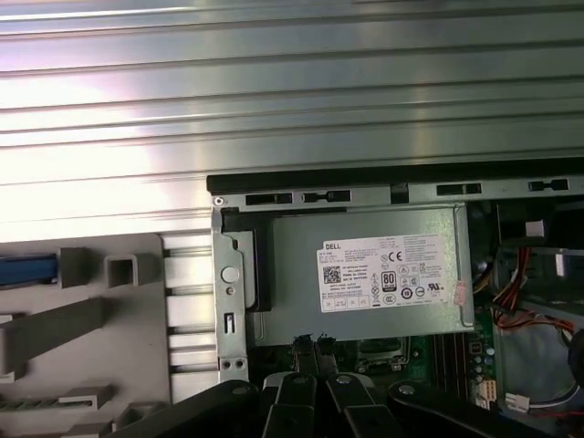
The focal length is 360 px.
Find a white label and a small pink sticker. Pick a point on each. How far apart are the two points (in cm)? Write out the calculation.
White label: pixel (392, 271), depth ≈ 21.6 cm
Small pink sticker: pixel (461, 291), depth ≈ 21.7 cm
Offset in the image plane ≈ 4.4 cm
Depth offset = 21.7 - 21.6 = 0.1 cm
Distance = √(offset in the image plane² + depth offset²) = √(4.4² + 0.1²) = 4.4 cm
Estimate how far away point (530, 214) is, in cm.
22.3
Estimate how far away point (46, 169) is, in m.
0.371
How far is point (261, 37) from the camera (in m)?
0.382
